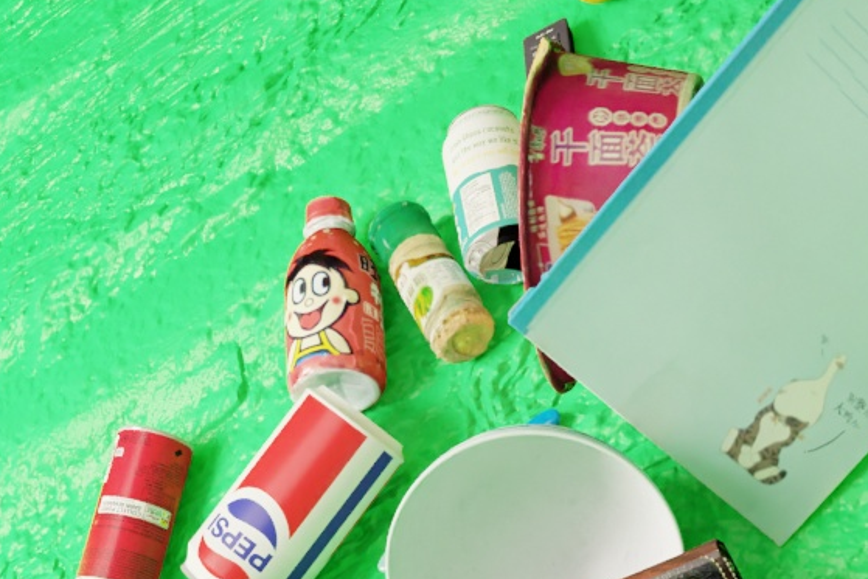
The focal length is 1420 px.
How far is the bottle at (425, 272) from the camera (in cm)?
85.4
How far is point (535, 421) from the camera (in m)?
0.792
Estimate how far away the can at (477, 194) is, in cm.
84.0
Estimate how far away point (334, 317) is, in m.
0.846
